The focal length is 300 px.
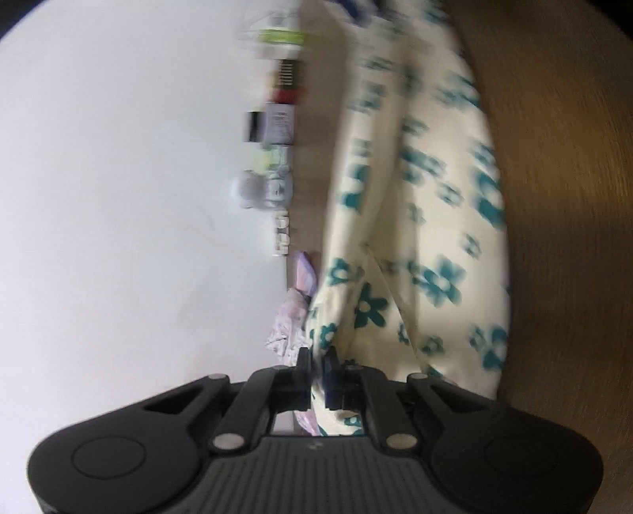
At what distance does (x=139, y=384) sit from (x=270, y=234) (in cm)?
52.0

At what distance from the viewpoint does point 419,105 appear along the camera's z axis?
0.556ft

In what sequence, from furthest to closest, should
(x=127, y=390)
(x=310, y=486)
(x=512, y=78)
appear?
1. (x=127, y=390)
2. (x=512, y=78)
3. (x=310, y=486)

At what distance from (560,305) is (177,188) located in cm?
70.6

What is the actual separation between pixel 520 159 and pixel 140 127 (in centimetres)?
75.5

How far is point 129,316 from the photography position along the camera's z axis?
0.613 metres

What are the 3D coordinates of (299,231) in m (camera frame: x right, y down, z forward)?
(-0.030, -0.101, 0.523)

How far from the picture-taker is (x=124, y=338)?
24.22 inches

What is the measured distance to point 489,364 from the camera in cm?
12.6

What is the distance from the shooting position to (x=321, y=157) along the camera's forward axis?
1.318 feet

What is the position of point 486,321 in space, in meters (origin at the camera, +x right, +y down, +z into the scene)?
(0.084, 0.016, 0.128)

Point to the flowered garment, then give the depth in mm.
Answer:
[435,222], 160 mm

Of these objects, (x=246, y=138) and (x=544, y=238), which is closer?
(x=544, y=238)

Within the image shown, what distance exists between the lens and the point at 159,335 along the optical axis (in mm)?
643

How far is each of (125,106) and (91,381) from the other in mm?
722

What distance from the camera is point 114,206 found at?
0.560 m

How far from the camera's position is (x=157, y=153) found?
1.873ft
